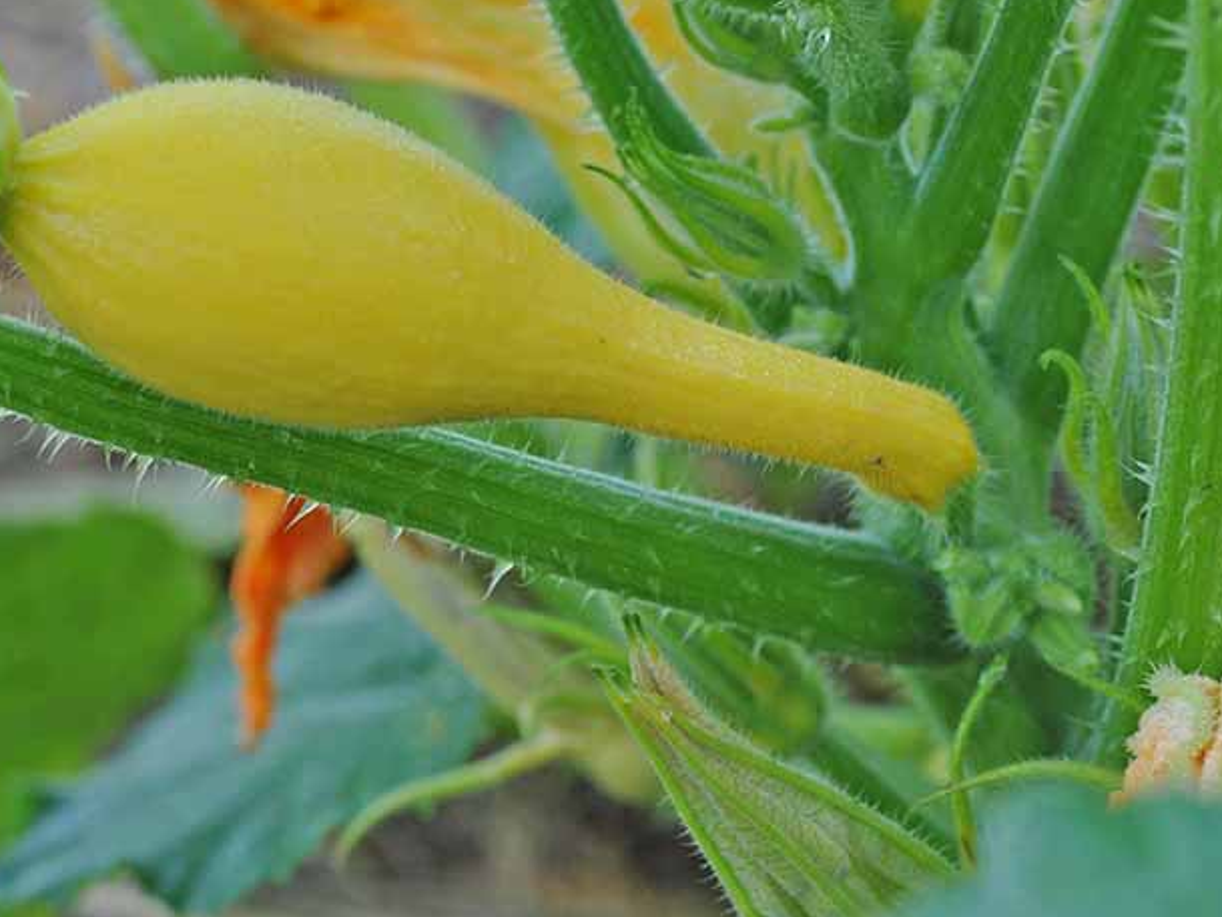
how long the yellow squash in real life
Answer in cm. -> 11.7 cm.
Not the pixel distance, the real one: how far is the wilted orange flower at x=472, y=29 from the yellow squash at x=404, y=295 (cm)? -> 16.7 cm.
